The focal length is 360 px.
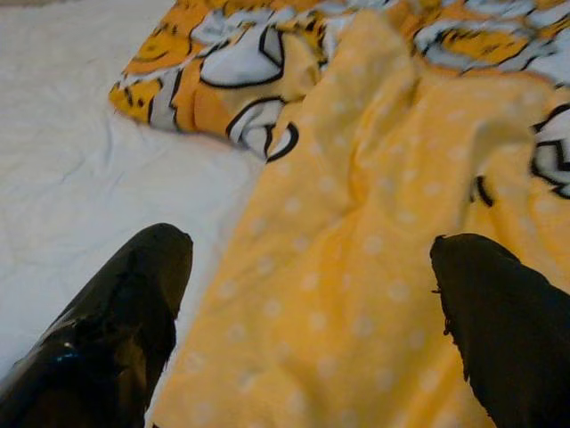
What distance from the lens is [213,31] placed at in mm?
648

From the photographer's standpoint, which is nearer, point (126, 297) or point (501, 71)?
point (126, 297)

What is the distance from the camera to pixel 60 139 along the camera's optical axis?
443mm

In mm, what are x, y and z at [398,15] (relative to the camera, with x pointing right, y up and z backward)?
(186, 320, -582)

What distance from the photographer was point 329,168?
0.834 ft

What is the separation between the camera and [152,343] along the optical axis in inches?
2.77

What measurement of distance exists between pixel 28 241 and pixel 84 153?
134mm

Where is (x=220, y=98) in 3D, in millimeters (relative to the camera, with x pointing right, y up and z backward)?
(-65, 115, -364)

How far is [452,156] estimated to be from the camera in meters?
0.24

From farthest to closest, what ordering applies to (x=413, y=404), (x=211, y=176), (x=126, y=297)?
(x=211, y=176) → (x=413, y=404) → (x=126, y=297)

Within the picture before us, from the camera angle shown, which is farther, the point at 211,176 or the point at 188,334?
the point at 211,176

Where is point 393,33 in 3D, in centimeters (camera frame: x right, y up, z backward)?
(10.6, 17.4, -34.7)

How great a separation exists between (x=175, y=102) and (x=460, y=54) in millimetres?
381

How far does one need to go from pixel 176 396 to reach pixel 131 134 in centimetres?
32.6

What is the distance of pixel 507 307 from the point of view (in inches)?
2.77

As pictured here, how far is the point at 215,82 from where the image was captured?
36.2 centimetres

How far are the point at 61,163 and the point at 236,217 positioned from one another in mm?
237

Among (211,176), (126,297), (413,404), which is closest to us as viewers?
(126,297)

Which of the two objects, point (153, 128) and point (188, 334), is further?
point (153, 128)

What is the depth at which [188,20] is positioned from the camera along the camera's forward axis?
70.8 centimetres

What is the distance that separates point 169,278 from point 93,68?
2.168 ft

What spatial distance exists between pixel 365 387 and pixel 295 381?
0.122 ft

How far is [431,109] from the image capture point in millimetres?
283
